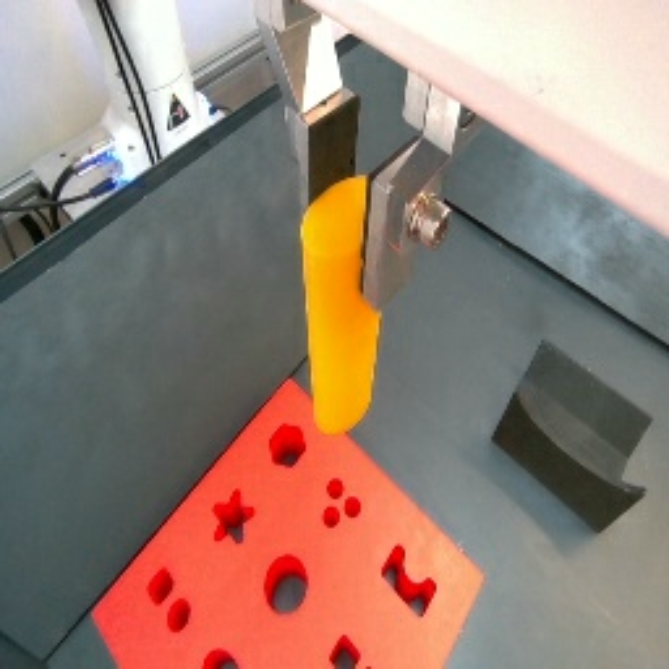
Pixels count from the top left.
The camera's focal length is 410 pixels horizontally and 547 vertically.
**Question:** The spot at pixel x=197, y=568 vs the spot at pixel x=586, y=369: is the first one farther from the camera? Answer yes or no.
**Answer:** No.

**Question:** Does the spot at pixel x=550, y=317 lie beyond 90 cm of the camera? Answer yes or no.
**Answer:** No.

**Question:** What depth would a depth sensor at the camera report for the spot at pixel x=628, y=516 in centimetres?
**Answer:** 41.0

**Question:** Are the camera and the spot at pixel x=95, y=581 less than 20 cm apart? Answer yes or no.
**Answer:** No.

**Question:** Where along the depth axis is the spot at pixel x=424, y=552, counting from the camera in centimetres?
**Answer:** 34.9

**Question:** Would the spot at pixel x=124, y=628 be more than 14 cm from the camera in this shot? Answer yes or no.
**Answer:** Yes.

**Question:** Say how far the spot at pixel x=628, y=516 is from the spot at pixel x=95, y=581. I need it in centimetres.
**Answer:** 52.2

